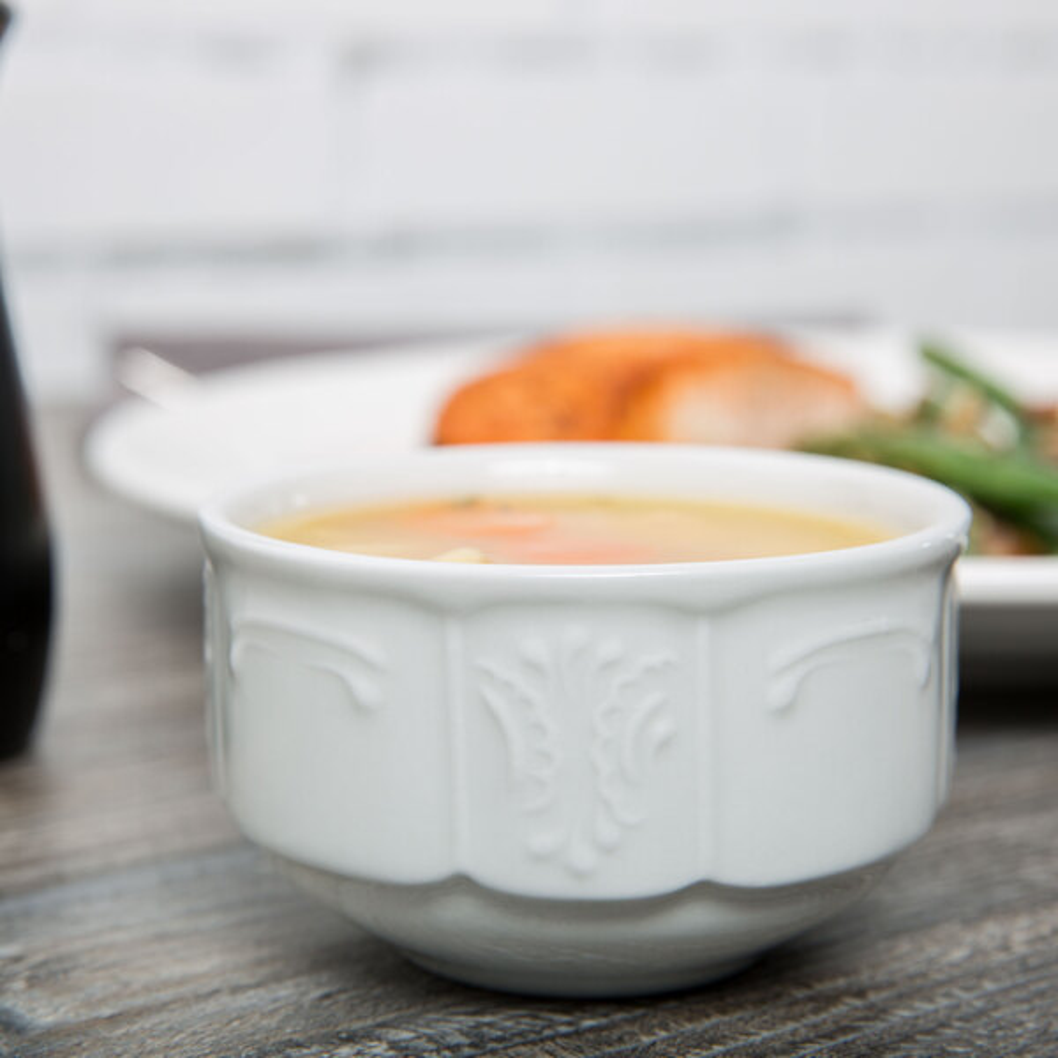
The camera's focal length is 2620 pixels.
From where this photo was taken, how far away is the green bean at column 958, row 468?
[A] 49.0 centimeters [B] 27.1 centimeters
[A] 49.0 centimeters
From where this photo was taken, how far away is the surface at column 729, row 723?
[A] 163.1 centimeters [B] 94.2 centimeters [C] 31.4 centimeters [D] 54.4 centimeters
[C] 31.4 centimeters
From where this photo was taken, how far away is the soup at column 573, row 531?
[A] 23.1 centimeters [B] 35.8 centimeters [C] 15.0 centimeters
[B] 35.8 centimeters
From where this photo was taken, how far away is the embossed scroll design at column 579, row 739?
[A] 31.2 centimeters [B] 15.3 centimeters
[A] 31.2 centimeters
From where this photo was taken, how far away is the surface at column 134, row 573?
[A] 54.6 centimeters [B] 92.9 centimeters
[A] 54.6 centimeters
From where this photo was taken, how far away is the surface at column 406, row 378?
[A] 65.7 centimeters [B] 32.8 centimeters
[A] 65.7 centimeters
